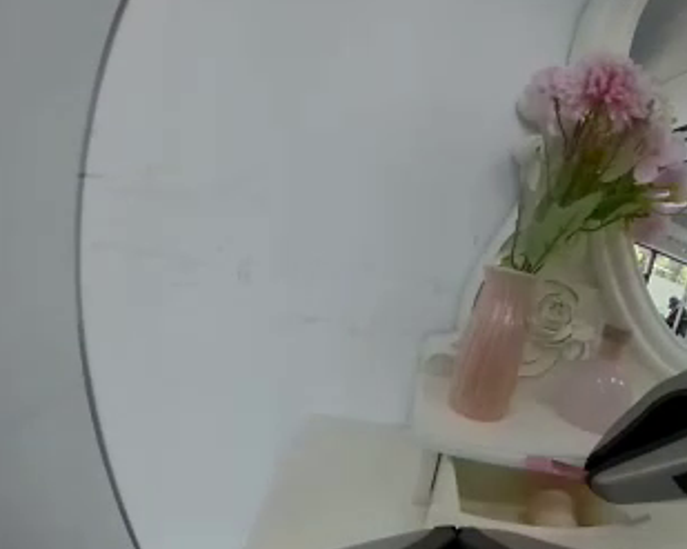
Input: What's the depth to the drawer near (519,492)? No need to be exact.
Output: That's 9 inches.
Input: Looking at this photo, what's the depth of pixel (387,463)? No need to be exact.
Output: The camera is 12 inches from pixel (387,463).
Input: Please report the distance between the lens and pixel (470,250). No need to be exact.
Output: 14 inches from the camera.
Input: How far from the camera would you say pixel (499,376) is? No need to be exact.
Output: It's about 9 inches away.
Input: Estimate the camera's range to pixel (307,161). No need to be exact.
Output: It's 15 inches away.
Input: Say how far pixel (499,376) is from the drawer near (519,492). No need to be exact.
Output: I'd say 4 inches.
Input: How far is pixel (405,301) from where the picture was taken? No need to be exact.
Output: Roughly 15 inches from the viewpoint.
